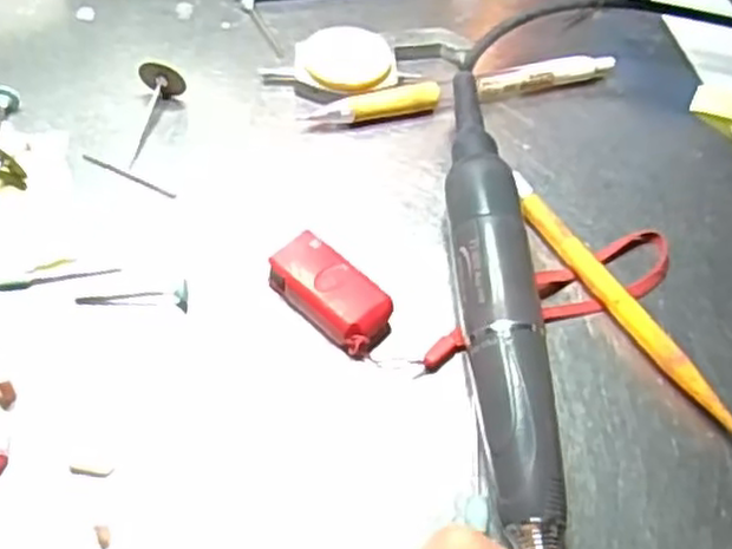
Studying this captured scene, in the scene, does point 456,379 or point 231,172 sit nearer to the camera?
point 456,379

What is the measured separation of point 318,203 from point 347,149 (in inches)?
1.28

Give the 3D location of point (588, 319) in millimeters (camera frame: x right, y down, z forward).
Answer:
(81, 17, 307)

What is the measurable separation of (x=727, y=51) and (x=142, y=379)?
12.62 inches

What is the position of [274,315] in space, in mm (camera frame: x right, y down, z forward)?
(-33, 15, 296)

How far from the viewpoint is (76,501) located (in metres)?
0.245

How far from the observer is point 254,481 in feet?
0.861

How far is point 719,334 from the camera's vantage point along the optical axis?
1.019 ft

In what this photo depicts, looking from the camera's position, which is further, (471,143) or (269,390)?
(471,143)

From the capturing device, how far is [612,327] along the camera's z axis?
0.305 meters

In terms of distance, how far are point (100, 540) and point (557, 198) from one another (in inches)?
8.51

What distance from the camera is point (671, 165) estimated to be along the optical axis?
0.361m

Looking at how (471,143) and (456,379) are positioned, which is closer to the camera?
(456,379)

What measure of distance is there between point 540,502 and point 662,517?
0.050 metres

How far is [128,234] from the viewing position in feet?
1.018

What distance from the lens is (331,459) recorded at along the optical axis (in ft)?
0.881

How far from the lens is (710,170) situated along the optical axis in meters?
0.361

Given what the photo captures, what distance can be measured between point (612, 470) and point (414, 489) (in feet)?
0.218

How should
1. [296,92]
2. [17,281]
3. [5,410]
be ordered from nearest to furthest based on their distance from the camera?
[5,410] < [17,281] < [296,92]

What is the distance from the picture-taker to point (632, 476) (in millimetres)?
273

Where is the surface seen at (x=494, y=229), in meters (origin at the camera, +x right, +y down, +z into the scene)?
(0.045, -0.015, 0.296)

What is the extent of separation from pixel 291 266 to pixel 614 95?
0.604 feet

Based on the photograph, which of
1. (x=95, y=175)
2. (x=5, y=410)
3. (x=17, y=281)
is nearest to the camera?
(x=5, y=410)
